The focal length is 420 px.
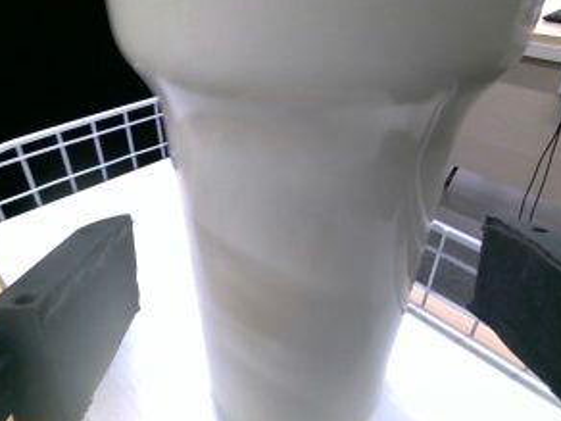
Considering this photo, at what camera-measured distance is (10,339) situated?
6.4 centimetres

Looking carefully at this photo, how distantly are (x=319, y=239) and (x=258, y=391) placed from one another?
69mm

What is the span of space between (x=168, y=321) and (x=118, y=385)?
38mm

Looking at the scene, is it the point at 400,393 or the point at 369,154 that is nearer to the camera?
the point at 369,154

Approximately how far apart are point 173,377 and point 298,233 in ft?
0.39

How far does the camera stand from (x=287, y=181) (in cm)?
9.2

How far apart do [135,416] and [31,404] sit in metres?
0.11

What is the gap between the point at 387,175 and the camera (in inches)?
3.69

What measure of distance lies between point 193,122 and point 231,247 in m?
0.04

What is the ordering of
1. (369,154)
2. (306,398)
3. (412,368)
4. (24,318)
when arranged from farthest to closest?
(412,368)
(306,398)
(369,154)
(24,318)

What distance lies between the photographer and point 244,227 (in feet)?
0.34

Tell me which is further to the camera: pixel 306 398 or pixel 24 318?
pixel 306 398

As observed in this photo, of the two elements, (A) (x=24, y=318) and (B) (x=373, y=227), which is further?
(B) (x=373, y=227)

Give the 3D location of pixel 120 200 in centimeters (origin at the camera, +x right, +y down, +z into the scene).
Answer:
(-11.5, -0.7, 29.5)

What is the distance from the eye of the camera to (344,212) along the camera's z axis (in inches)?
3.81

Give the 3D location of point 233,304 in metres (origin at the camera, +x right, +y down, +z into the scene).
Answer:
(-0.014, 0.028, 0.123)

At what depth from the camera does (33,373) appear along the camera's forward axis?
0.07 meters

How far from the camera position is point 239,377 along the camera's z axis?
0.14 meters

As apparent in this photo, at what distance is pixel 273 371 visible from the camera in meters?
0.13

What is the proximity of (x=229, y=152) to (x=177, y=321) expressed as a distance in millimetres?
139

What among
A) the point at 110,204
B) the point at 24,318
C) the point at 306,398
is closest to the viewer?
the point at 24,318

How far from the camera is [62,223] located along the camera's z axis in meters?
0.27

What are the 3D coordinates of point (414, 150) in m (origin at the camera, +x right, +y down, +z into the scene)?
(0.029, -0.013, 0.092)
